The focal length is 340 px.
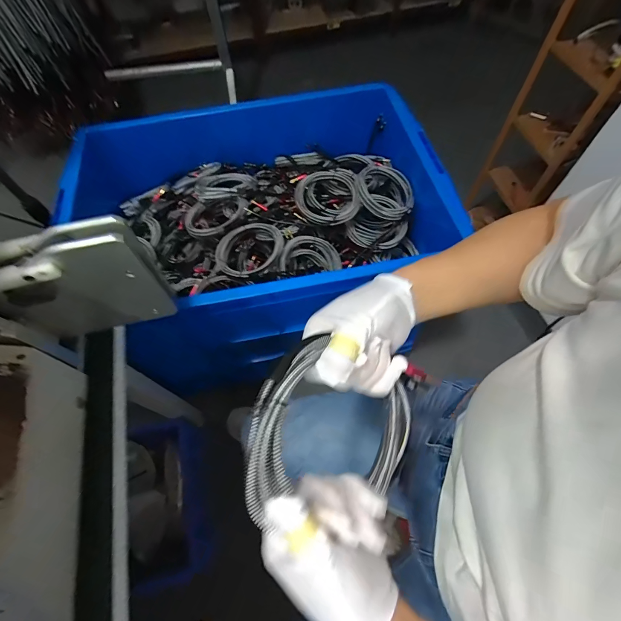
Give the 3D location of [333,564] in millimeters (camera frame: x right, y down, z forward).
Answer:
(14, 154, 207)

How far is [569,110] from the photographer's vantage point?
106.9 centimetres

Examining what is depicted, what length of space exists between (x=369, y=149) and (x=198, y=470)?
3.306 ft

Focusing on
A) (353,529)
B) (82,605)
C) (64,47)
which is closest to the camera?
(353,529)

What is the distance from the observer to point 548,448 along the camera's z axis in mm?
188

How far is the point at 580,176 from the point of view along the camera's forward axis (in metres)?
0.86

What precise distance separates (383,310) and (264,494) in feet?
0.50

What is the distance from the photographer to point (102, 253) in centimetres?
24.9

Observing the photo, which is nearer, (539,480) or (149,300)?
(539,480)

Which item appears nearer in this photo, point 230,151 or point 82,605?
point 82,605

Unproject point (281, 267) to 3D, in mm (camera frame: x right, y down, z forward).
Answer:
(-58, -86, 686)

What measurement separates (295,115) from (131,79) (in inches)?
38.99

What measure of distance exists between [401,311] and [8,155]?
7.436 ft

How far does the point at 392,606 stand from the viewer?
23.0cm

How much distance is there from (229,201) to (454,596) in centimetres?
80.7

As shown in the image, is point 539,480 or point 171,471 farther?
point 171,471

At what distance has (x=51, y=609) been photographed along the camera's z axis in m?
0.27

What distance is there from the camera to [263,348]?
88.3cm

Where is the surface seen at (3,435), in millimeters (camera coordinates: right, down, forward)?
(-217, 88, 241)

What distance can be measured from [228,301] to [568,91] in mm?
1146

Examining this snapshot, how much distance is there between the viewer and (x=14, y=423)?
0.25m

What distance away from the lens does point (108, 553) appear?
0.29m

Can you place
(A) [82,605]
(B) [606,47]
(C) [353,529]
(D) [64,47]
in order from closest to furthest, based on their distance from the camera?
(C) [353,529]
(A) [82,605]
(B) [606,47]
(D) [64,47]
